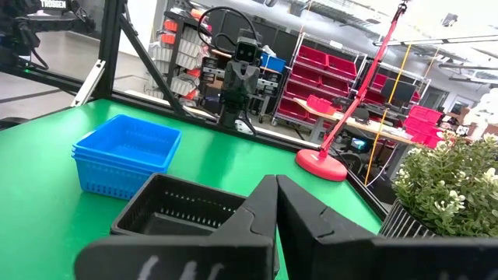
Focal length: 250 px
Can you tell me if the blue basket near x=110, y=145 is narrow enough for a gripper that opens to 20 centimetres? (Y/N)
Y
If the blue basket near x=110, y=145 is your reference, is the black basket near x=175, y=207 up or down in this image?
down
